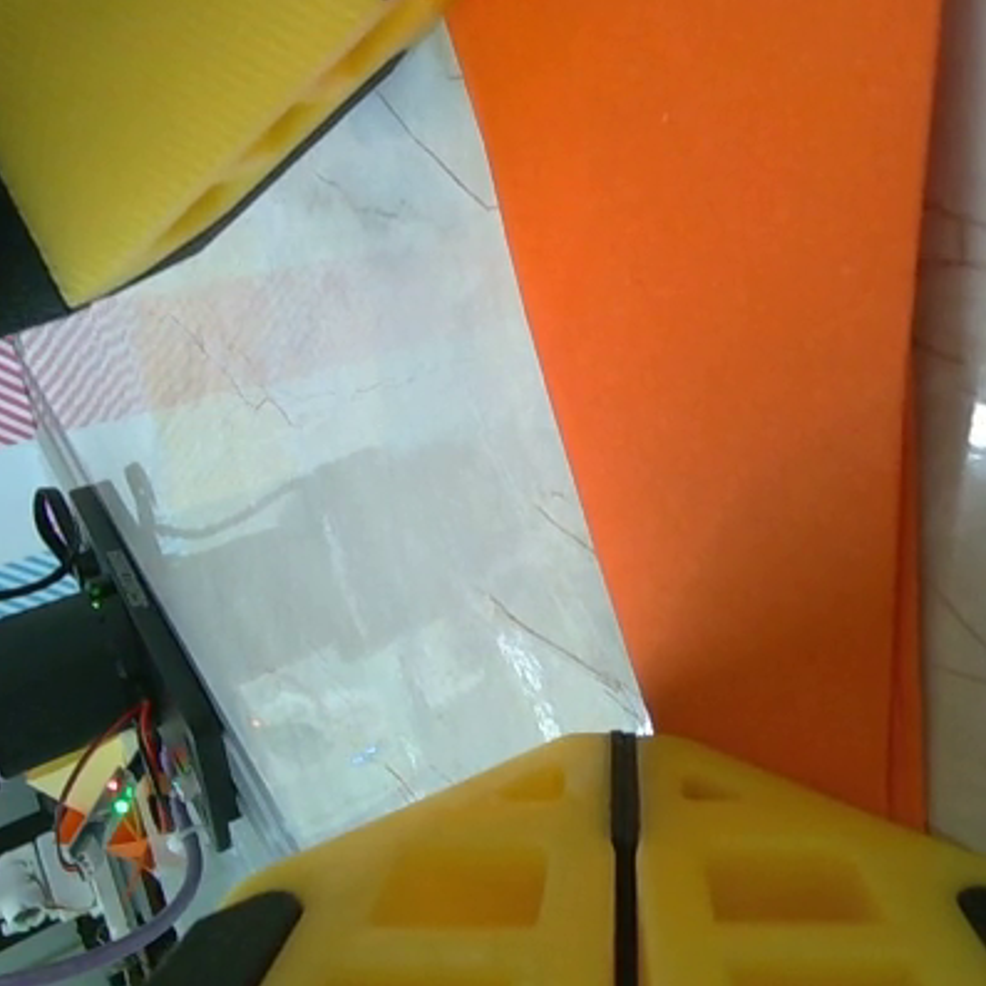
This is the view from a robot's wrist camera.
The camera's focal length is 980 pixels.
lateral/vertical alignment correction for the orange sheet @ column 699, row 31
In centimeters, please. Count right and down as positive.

(0.4, -6.7)

